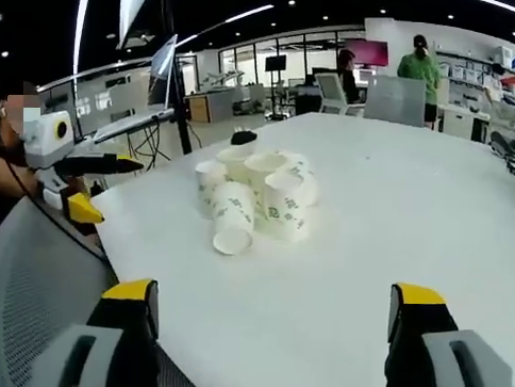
1. For my lab report, what is the width of the white paper cup at (x=234, y=198)? (in mm) No need to be exact. Answer in a sentence.
The estimated width of the white paper cup at (x=234, y=198) is 54mm.
2. please estimate depth for the white paper cup at (x=234, y=198)
(in mm) No need to be exact. Answer in a sentence.
The white paper cup at (x=234, y=198) has a depth from the camera of 305mm.
3. real length of the white paper cup at (x=234, y=198)? (in mm) No need to be exact. Answer in a sentence.
The actual length of the white paper cup at (x=234, y=198) is close to 101mm.
